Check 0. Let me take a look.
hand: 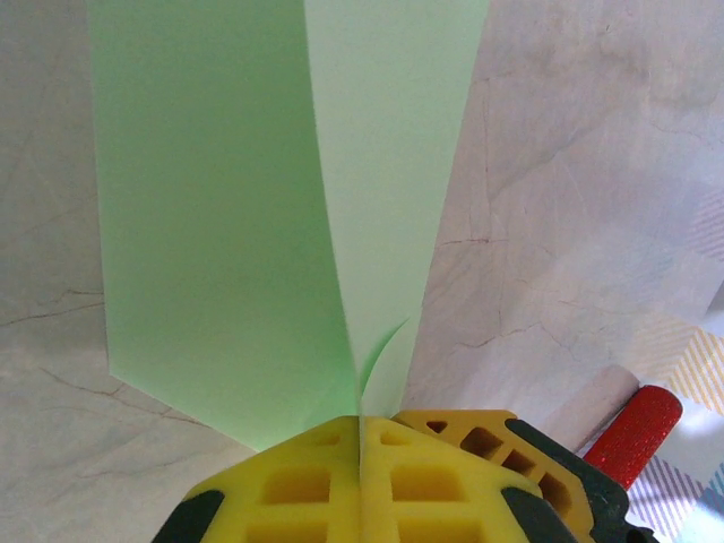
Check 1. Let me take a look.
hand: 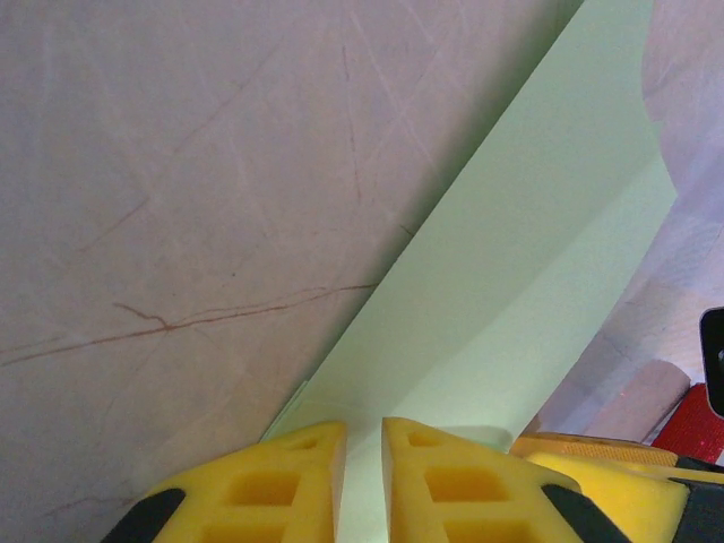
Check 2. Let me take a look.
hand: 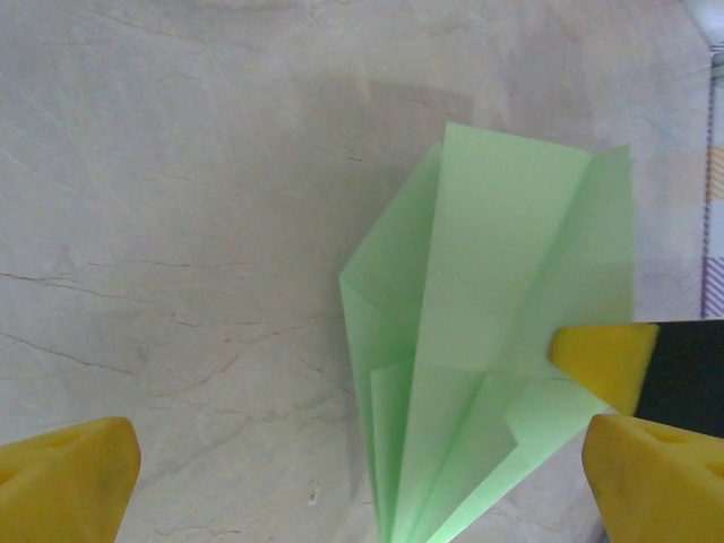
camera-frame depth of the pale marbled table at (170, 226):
17.3 centimeters
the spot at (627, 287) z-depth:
19.7 centimeters
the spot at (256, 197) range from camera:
19.6 centimeters
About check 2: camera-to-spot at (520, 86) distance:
32.8 centimeters
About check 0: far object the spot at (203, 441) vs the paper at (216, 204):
the spot at (203, 441)
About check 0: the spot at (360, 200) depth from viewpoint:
12.0 centimeters
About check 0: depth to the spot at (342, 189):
11.5 centimeters
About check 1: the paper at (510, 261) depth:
10.9 centimeters
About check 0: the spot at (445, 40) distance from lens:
11.7 centimeters
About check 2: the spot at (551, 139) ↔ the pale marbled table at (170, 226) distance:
30.6 centimeters
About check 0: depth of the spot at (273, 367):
12.1 centimeters
